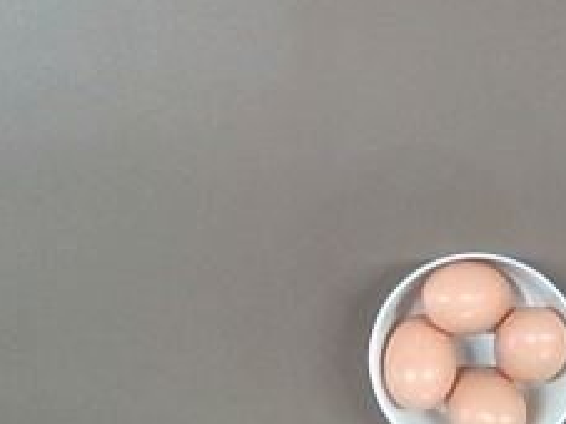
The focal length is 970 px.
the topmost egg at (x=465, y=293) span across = 5.0 cm.
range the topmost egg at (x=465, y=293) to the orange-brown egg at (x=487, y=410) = 6.5 cm.
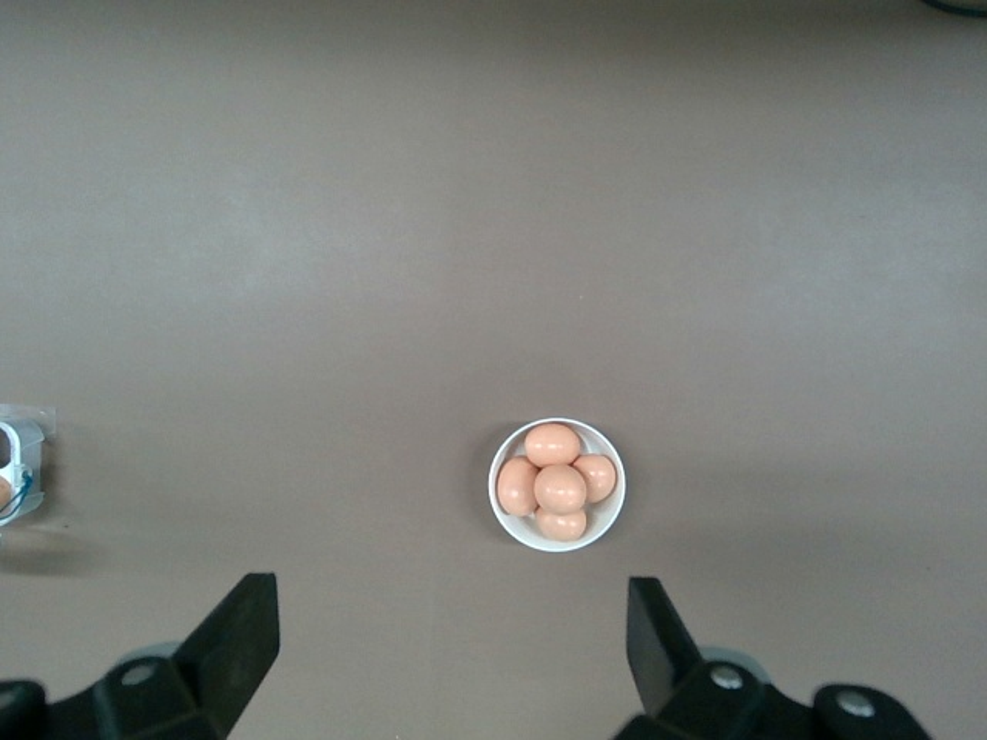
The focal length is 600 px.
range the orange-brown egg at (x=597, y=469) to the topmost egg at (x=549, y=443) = 4.8 cm.
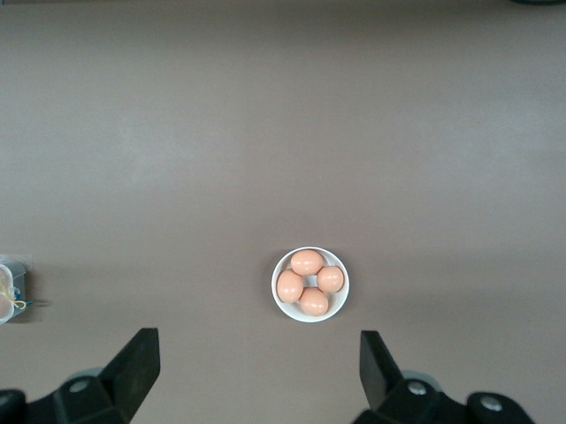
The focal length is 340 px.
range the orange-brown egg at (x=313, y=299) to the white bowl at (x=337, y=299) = 4.2 cm.
